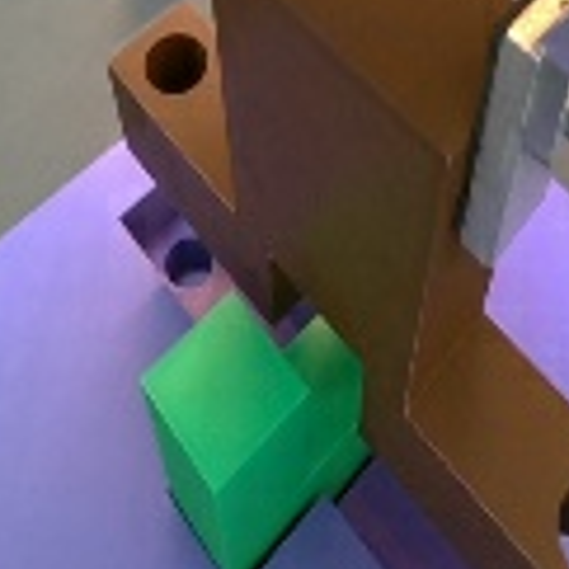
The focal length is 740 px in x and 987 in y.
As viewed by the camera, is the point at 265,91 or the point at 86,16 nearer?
the point at 265,91

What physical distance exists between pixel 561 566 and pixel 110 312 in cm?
15.7

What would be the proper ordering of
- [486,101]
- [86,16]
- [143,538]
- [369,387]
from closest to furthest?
1. [486,101]
2. [369,387]
3. [143,538]
4. [86,16]

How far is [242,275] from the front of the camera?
0.735ft

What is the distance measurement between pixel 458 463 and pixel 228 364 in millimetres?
59

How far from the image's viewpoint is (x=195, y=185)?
0.727 feet

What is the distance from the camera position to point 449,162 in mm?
120

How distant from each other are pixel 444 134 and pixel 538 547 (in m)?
0.084

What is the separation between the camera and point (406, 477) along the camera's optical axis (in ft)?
0.647

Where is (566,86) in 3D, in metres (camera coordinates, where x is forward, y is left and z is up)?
(0.108, -0.043, 0.022)

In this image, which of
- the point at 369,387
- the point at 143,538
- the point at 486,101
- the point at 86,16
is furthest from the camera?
the point at 86,16

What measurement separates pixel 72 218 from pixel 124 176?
23 mm

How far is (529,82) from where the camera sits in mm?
107

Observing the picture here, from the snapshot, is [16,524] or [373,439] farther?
[16,524]

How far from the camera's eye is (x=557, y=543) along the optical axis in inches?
6.58

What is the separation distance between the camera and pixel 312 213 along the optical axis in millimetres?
167

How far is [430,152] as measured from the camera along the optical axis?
0.122 metres

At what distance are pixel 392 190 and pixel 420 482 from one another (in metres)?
0.078

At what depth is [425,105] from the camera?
0.405 ft

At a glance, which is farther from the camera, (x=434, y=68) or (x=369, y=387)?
(x=369, y=387)

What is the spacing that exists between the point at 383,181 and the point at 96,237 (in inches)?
6.21

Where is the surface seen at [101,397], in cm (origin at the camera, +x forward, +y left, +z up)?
(24.3, 5.9, -2.7)

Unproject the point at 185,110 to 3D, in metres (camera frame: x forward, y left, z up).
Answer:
(0.223, 0.030, 0.040)
